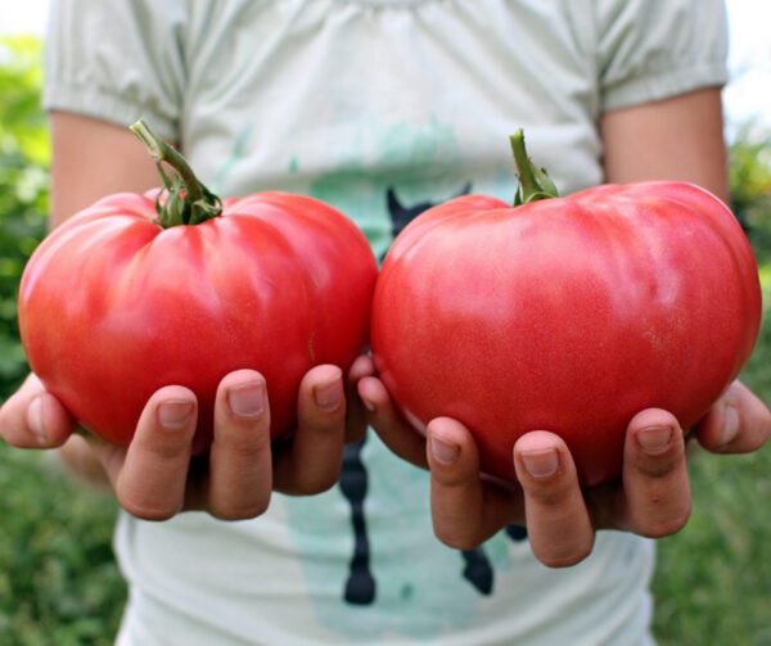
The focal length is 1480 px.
Grasp planning: width of the large pink tomato at 564,317? ~10.9 centimeters
What would the tomato calyx at 179,186 measure tip to tip? ~3.6 centimeters
What's the distance from my viewpoint to the large pink tomato at 564,317? ~40.9 centimeters
